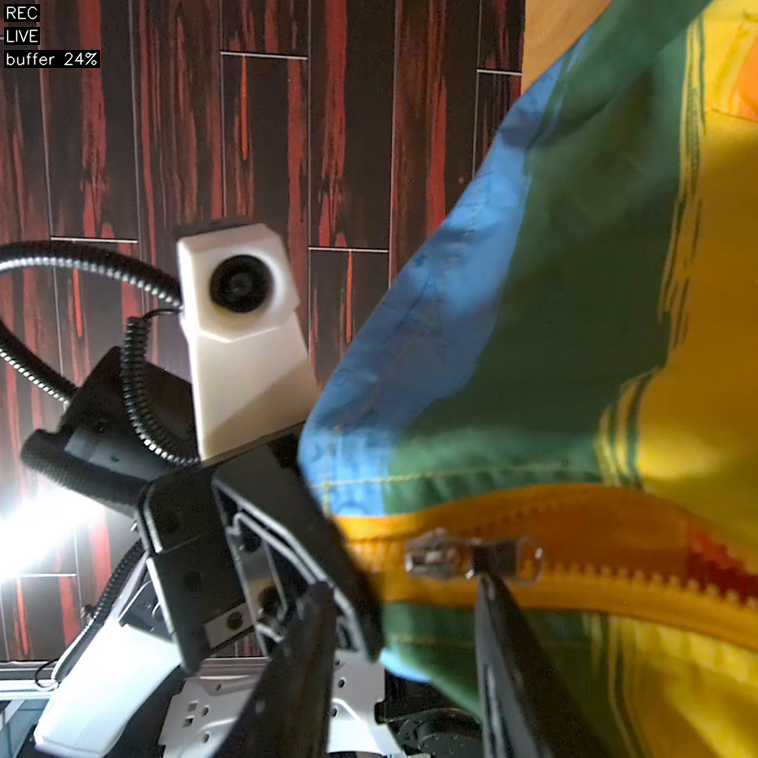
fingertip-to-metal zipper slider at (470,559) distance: 2 cm
